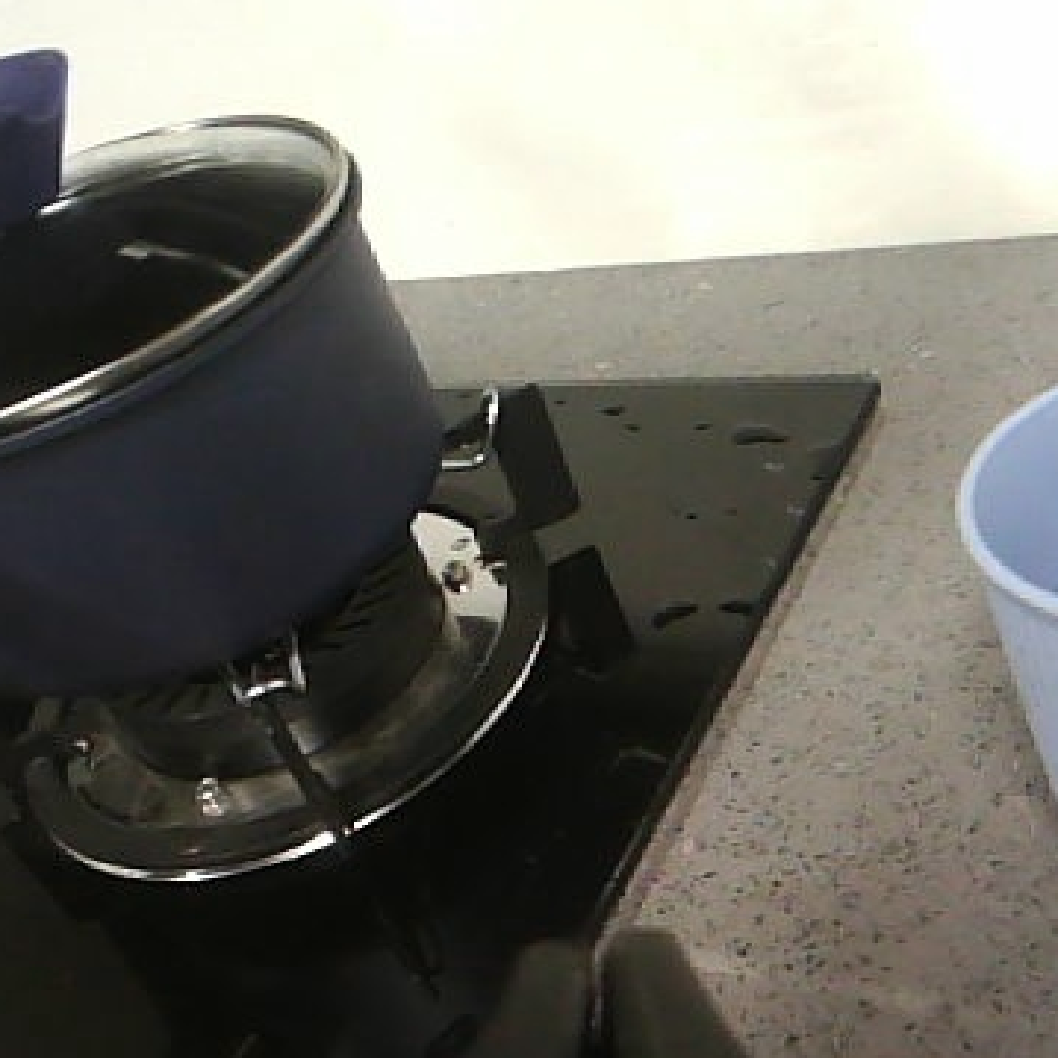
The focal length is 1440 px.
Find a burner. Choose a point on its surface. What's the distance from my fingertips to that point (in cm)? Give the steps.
Where the fingertips would meet: pixel (615, 1044), depth ≈ 11.7 cm
Burner: pixel (257, 764), depth ≈ 41.9 cm
Forward = object depth - fingertip depth = 41.9 - 11.7 = 30.2 cm
Right of the fingertips ≈ -10.2 cm
Down from the fingertips ≈ 0.1 cm
Distance = √(forward² + right² + down²) = √(30.2² + (-10.2)² + 0.1²) = 31.9 cm
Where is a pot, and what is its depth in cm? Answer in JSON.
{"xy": [128, 425], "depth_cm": 33.6}
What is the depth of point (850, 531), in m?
0.452
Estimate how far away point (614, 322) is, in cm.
59.5
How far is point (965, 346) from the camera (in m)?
0.507
